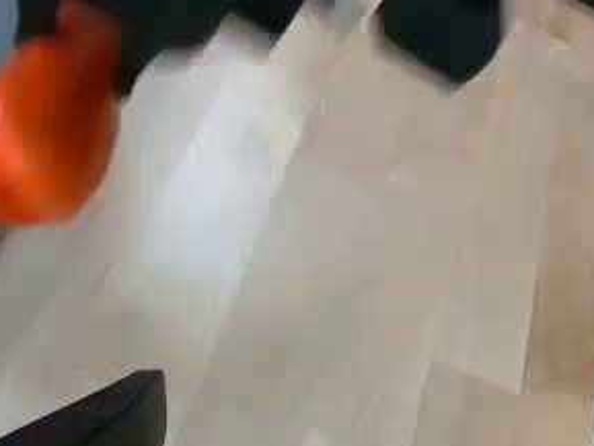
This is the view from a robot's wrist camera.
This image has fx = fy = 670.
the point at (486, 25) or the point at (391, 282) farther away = point at (391, 282)
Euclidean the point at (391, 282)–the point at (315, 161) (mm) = 72
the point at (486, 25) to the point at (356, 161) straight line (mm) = 178
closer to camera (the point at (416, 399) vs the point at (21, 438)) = point at (21, 438)
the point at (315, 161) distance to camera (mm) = 334
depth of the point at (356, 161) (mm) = 342
